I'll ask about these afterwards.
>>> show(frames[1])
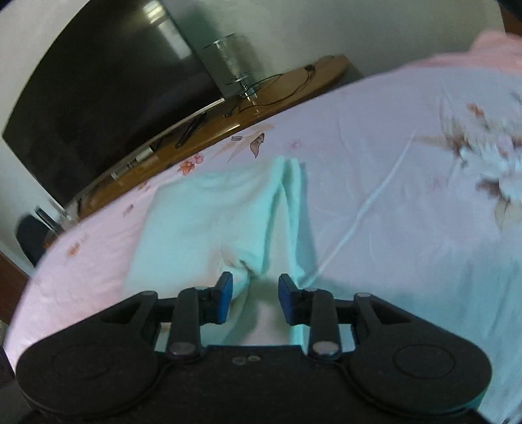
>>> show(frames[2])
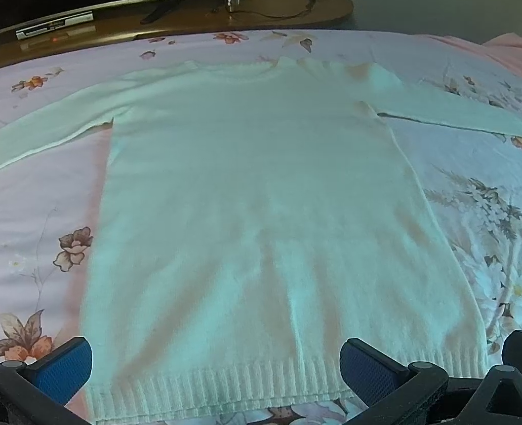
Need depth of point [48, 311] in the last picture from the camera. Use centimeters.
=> Roughly 28.1 centimeters.
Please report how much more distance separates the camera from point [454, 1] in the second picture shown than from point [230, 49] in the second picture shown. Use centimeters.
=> Close to 67.0 centimeters.
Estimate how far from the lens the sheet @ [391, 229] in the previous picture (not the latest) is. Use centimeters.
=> Maybe 17.8 centimeters.
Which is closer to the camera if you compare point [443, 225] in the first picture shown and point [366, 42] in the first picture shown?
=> Point [443, 225] in the first picture shown is nearer.
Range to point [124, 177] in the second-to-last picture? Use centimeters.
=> Estimated at 102.0 centimeters.
